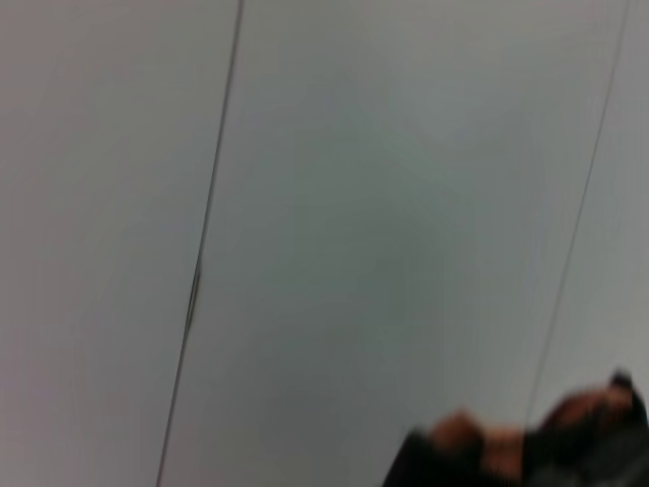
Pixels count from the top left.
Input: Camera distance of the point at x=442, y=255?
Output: 489 mm, roughly.
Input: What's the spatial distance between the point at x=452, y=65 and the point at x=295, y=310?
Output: It's about 214 mm.
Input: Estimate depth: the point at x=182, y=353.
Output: I'd say 379 mm.
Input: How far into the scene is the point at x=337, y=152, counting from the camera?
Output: I'd say 414 mm.
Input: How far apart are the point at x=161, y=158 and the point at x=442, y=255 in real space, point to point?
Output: Estimated: 239 mm.
